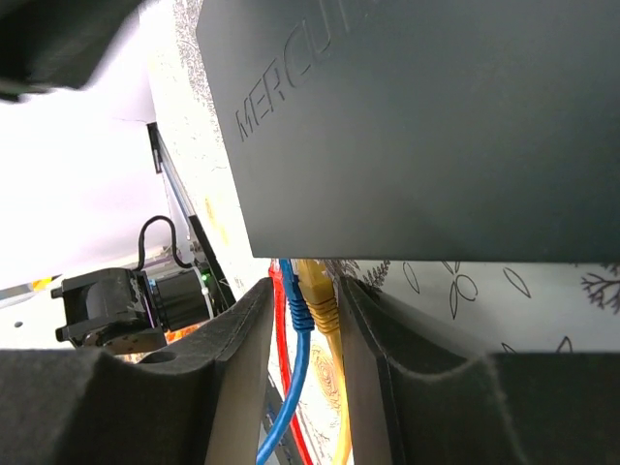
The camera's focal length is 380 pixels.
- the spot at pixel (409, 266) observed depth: 0.11 meters.
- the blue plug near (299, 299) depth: 0.16 meters.
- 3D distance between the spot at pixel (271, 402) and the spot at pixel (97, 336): 0.17 meters.
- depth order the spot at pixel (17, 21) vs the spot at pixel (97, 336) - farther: The spot at pixel (97, 336).
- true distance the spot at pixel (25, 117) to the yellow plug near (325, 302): 0.54 meters.
